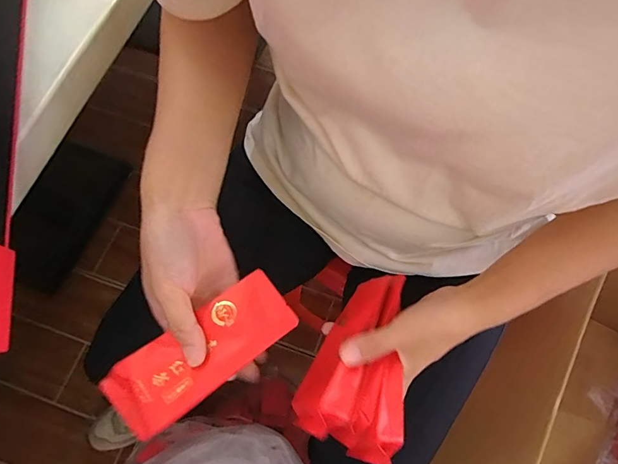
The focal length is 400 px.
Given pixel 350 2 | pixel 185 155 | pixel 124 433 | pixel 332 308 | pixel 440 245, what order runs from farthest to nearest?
pixel 332 308 → pixel 124 433 → pixel 440 245 → pixel 185 155 → pixel 350 2

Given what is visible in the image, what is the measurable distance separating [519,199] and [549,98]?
7.9cm

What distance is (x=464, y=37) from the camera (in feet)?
0.650

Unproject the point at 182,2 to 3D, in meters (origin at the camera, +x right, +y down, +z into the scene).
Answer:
(-0.083, -0.152, 0.286)

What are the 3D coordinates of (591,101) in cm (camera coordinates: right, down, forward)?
(13.4, -6.2, 18.7)

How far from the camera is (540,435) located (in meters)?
0.584

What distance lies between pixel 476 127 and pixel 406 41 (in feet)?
0.198

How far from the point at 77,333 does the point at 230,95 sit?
91.3 cm

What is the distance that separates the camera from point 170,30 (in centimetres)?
33.9

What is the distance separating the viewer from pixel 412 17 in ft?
0.661

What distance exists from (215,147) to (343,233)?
0.154m

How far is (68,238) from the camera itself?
3.435ft

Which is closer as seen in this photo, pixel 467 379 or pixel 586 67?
pixel 586 67

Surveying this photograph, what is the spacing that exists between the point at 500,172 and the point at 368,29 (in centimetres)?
11.4

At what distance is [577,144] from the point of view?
0.205m

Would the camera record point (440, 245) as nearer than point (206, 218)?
No

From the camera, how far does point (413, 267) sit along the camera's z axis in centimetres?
41.0

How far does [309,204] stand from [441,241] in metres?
0.141

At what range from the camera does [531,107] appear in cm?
20.3

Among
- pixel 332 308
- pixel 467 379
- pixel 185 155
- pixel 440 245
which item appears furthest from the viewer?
pixel 332 308

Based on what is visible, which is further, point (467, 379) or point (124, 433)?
point (124, 433)

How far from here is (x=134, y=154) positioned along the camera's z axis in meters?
1.203

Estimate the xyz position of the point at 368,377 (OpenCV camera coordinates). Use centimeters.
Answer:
(4.8, 11.7, 31.4)
